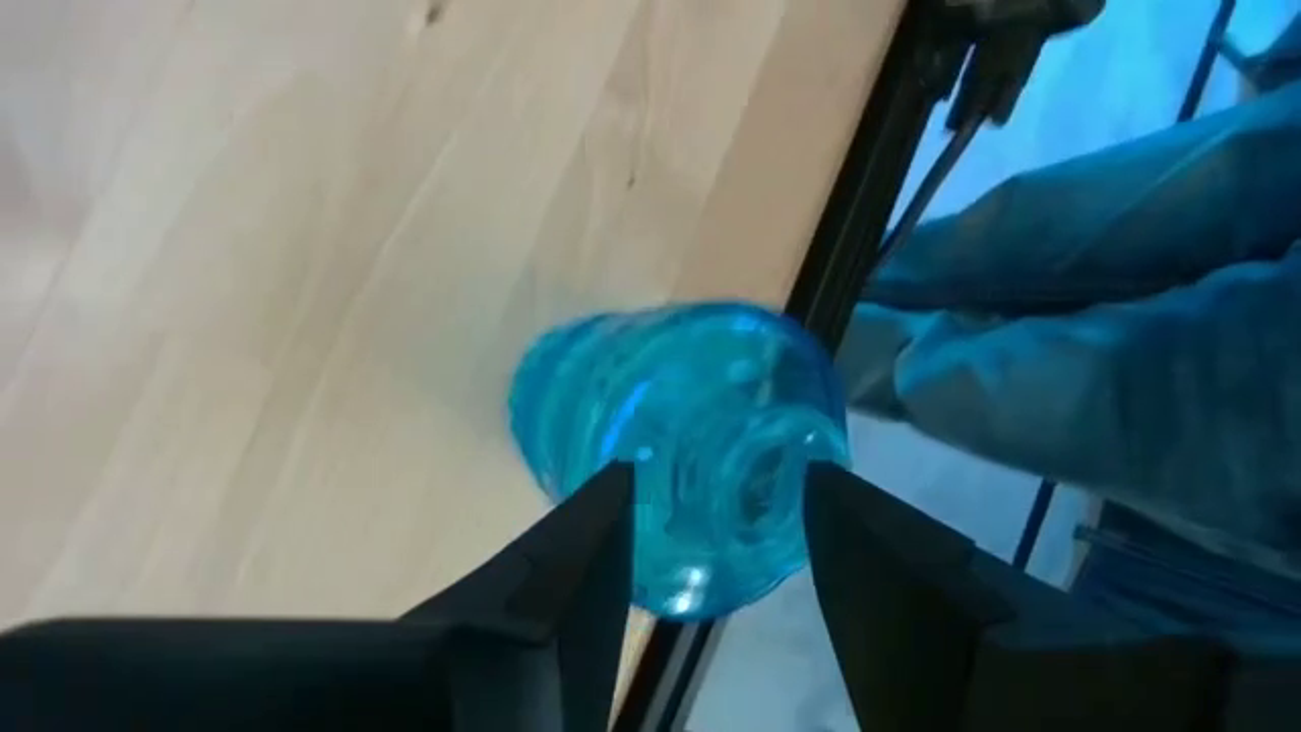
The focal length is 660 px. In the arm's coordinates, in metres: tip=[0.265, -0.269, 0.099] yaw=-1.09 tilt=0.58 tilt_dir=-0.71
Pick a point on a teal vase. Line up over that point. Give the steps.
Teal vase: pixel (682, 458)
Spot straight below the gripper: (665, 464)
Offset right in the image: about 0.004 m
Offset up in the image: about 0.000 m
Image right, in the arm's axes = (cos(yaw), sin(yaw)) = (cos(-1.09), sin(-1.09)) = (0.462, -0.887)
Image up, in the arm's axes = (-sin(yaw), cos(yaw)) = (0.887, 0.462)
Move = offset right * image right + offset up * image up = 0.004 * (0.462, -0.887) + 0.000 * (0.887, 0.462) = (0.002, -0.004) m
Goal = tip + move = (0.265, -0.269) + (0.002, -0.004) = (0.267, -0.273) m
Distance to move = sqrt(0.002^2 + (-0.004)^2) = 0.004 m
Already lined up (within 0.02 m)? 0.004 < 0.02, so yes
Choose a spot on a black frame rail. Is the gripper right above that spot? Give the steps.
Black frame rail: pixel (854, 194)
Spot straight below the gripper: (665, 464)
Offset right in the image: about 0.129 m
Offset up in the image: about 0.065 m
Image right, in the arm's axes = (cos(yaw), sin(yaw)) = (cos(-1.09), sin(-1.09)) = (0.462, -0.887)
Image up, in the arm's axes = (-sin(yaw), cos(yaw)) = (0.887, 0.462)
Move = offset right * image right + offset up * image up = 0.129 * (0.462, -0.887) + 0.065 * (0.887, 0.462) = (0.117, -0.084) m
Goal = tip + move = (0.265, -0.269) + (0.117, -0.084) = (0.382, -0.353) m
Distance to move = sqrt(0.117^2 + (-0.084)^2) = 0.144 m
Lined up (within 0.02 m)? 0.144 >= 0.02, so no
